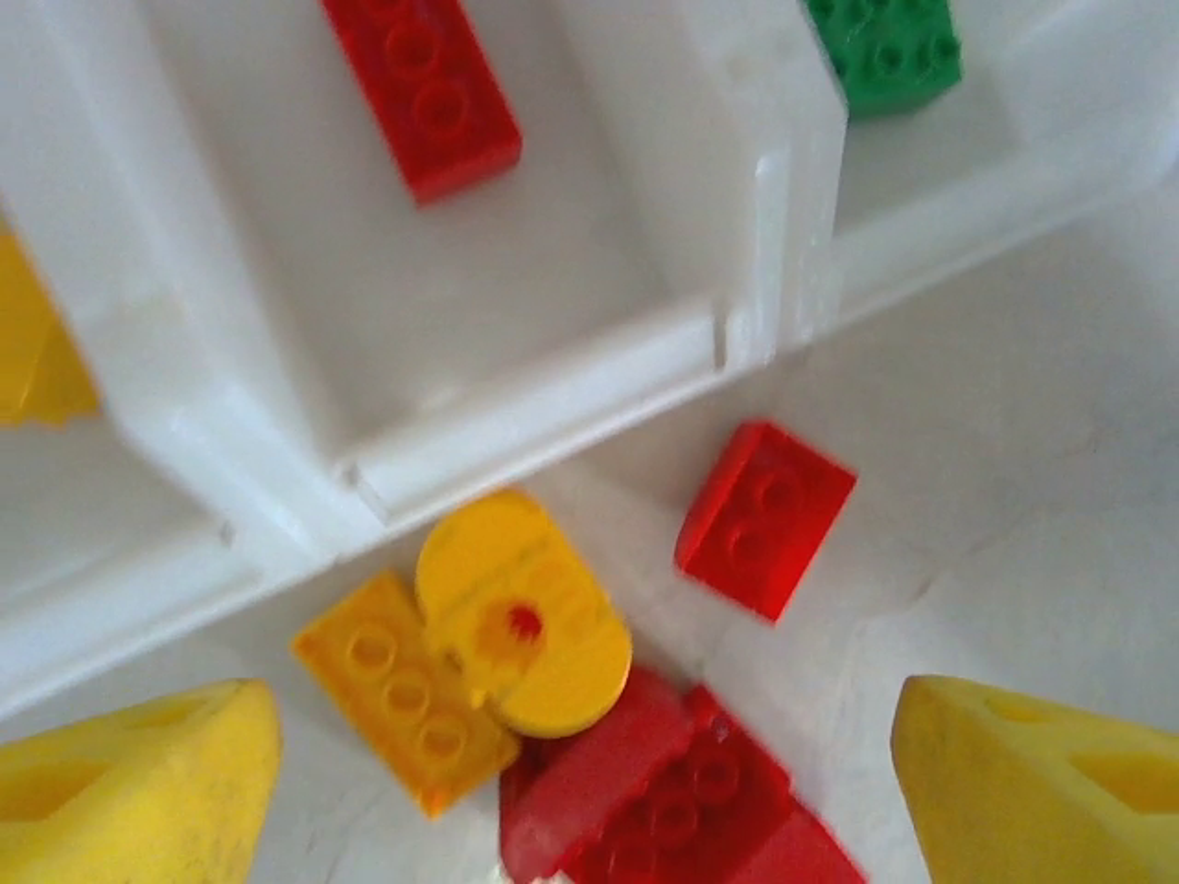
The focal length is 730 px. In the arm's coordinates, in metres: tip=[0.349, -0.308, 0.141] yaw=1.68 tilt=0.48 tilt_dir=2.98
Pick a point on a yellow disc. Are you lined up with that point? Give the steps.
Yellow disc: pixel (509, 597)
Going straight down, the gripper lands at: (534, 589)
Error right in the image ≈ -0.006 m
Error up in the image ≈ -0.001 m
Image right, in the arm's axes = (cos(yaw), sin(yaw)) = (cos(1.68), sin(1.68)) = (-0.109, 0.994)
Image up, in the arm's axes = (-sin(yaw), cos(yaw)) = (-0.994, -0.109)
Move = error right × image right + error up × image up = -0.006 × (-0.109, 0.994) + (-0.001) × (-0.994, -0.109) = (0.002, -0.006) m
Goal = tip + move = (0.349, -0.308) + (0.002, -0.006) = (0.351, -0.314) m
Distance to move = √(0.002² + (-0.006)²) = 0.006 m
Lined up (within 0.02 m)? 0.006 < 0.02, so yes
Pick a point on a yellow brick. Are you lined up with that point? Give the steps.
Yellow brick: pixel (365, 654)
Going straight down, the gripper lands at: (534, 589)
Error right in the image ≈ -0.044 m
Error up in the image ≈ -0.020 m
Image right, in the arm's axes = (cos(yaw), sin(yaw)) = (cos(1.68), sin(1.68)) = (-0.109, 0.994)
Image up, in the arm's axes = (-sin(yaw), cos(yaw)) = (-0.994, -0.109)
Move = error right × image right + error up × image up = -0.044 × (-0.109, 0.994) + (-0.020) × (-0.994, -0.109) = (0.025, -0.042) m
Goal = tip + move = (0.349, -0.308) + (0.025, -0.042) = (0.374, -0.350) m
Distance to move = √(0.025² + (-0.042)²) = 0.049 m
Lined up (within 0.02 m)? 0.049 ≥ 0.02, so no
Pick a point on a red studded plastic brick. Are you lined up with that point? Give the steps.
Red studded plastic brick: pixel (431, 91)
Going straight down, the gripper lands at: (534, 589)
Error right in the image ≈ -0.024 m
Error up in the image ≈ 0.125 m
Image right, in the arm's axes = (cos(yaw), sin(yaw)) = (cos(1.68), sin(1.68)) = (-0.109, 0.994)
Image up, in the arm's axes = (-sin(yaw), cos(yaw)) = (-0.994, -0.109)
Move = error right × image right + error up × image up = -0.024 × (-0.109, 0.994) + 0.125 × (-0.994, -0.109) = (-0.122, -0.037) m
Goal = tip + move = (0.349, -0.308) + (-0.122, -0.037) = (0.227, -0.345) m
Distance to move = √((-0.122)² + (-0.037)²) = 0.127 m
Lined up (within 0.02 m)? 0.127 ≥ 0.02, so no
